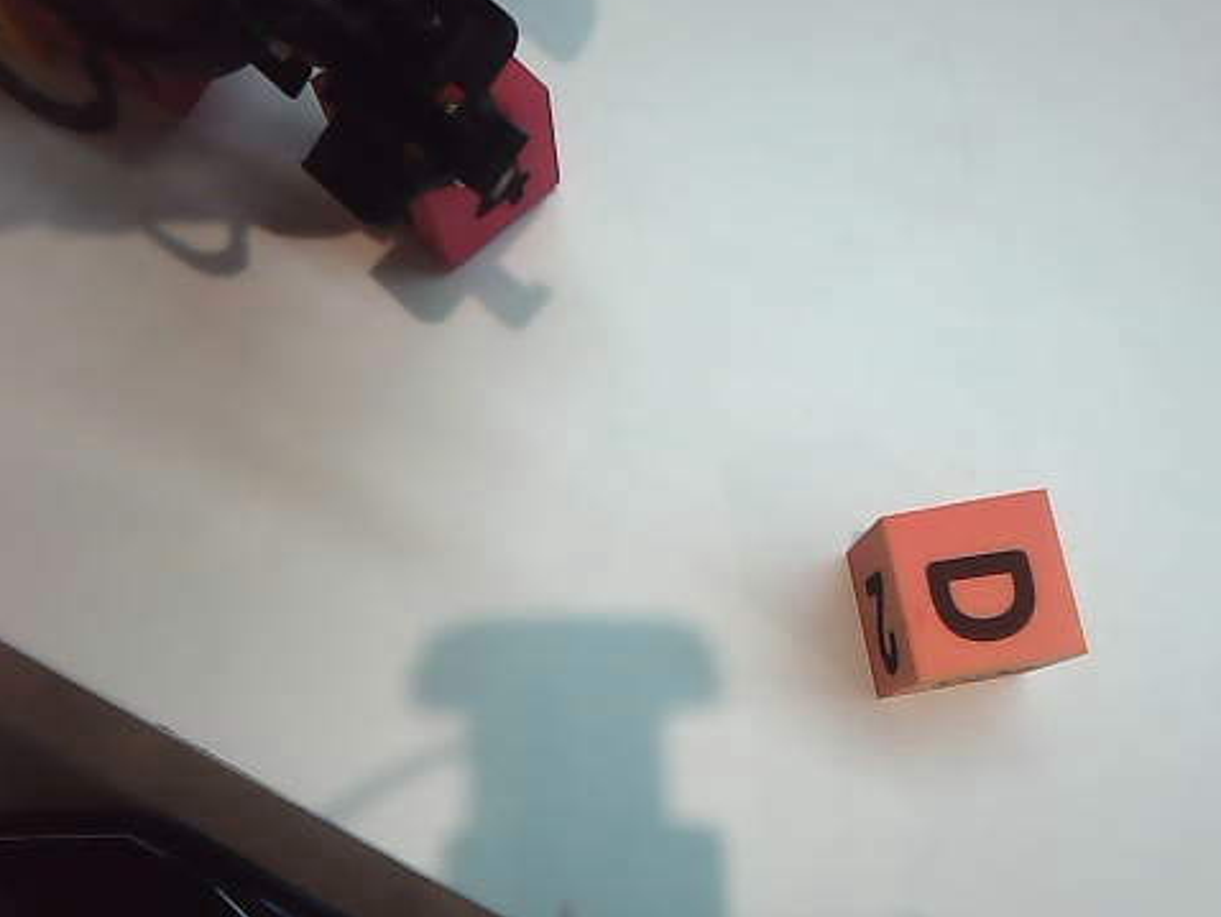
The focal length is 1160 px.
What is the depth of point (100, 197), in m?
0.39
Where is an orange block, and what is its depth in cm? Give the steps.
Location: (964, 591)
Endpoints: (861, 612), (1066, 571)
Size in pixels = √((1066 - 861)² + (612 - 571)²) = 209 px
True size ≈ 6.5 cm
Depth = focal length × true size / size in pixels = 1160 × 6.5 / 209 = 36.1 cm
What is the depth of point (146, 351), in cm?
38.0
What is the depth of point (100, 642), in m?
0.36
